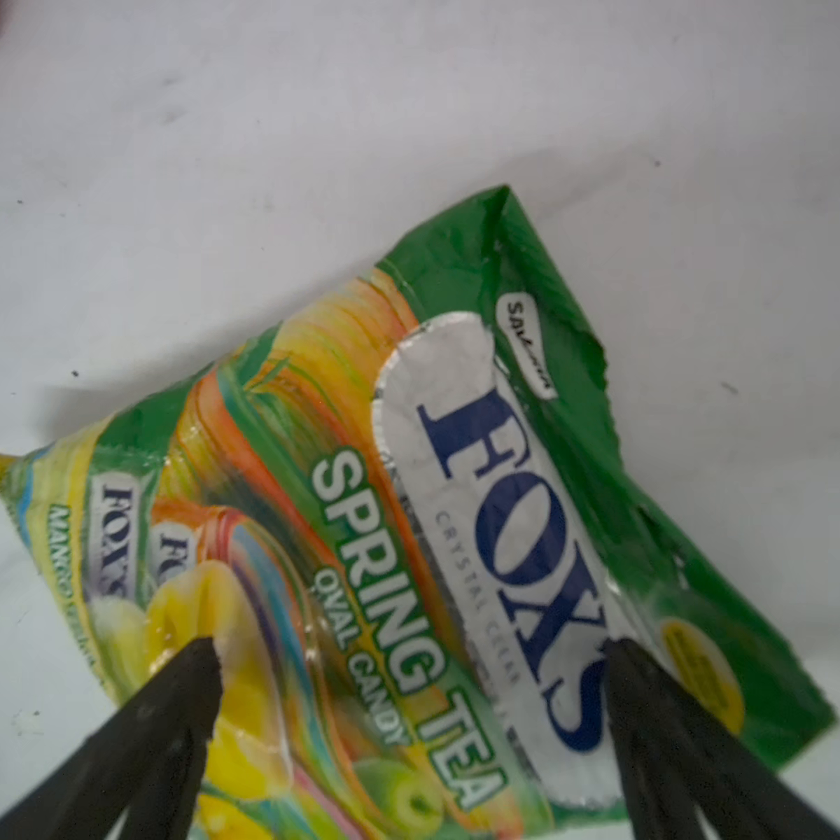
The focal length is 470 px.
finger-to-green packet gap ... 3.4 centimeters.
